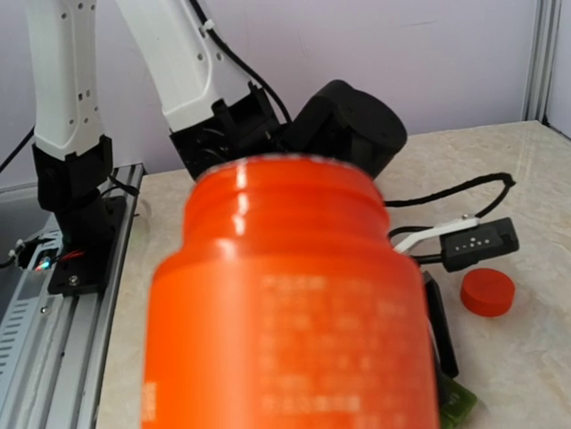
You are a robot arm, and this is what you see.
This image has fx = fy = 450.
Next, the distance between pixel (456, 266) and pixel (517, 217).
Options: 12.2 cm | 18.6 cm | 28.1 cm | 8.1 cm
28.1 cm
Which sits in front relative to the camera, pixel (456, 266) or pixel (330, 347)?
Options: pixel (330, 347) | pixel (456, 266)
pixel (330, 347)
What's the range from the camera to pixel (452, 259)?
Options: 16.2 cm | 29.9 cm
29.9 cm
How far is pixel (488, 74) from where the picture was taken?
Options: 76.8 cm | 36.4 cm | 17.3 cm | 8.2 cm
76.8 cm
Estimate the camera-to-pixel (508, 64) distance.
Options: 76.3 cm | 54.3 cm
76.3 cm
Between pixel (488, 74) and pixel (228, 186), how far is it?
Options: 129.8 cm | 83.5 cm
83.5 cm
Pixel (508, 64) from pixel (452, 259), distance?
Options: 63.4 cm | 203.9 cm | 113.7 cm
63.4 cm
